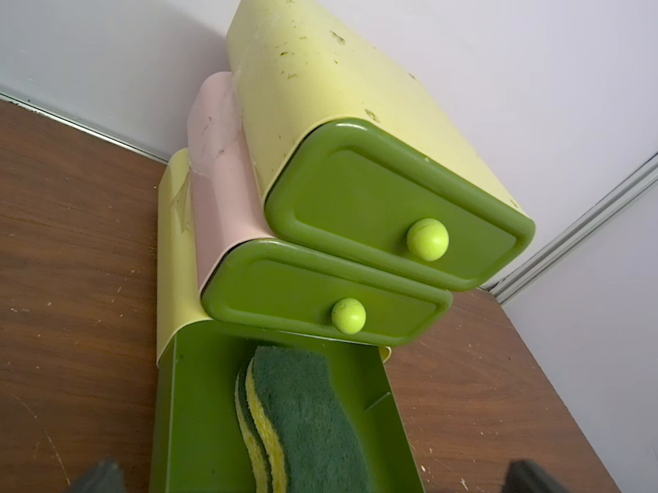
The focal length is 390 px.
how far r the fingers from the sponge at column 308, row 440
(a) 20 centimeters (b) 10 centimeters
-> (a)
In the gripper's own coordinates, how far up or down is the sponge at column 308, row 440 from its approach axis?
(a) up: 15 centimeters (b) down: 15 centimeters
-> (b)
